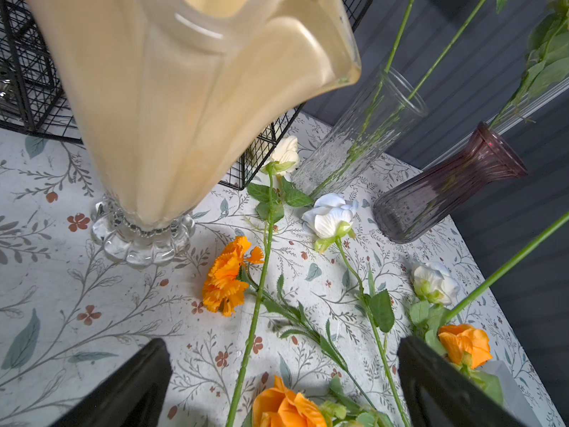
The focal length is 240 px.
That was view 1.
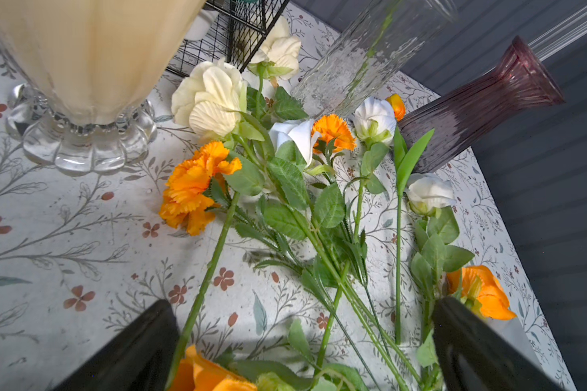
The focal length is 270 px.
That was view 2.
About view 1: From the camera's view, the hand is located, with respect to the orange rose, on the left.
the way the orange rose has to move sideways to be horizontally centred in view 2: right.
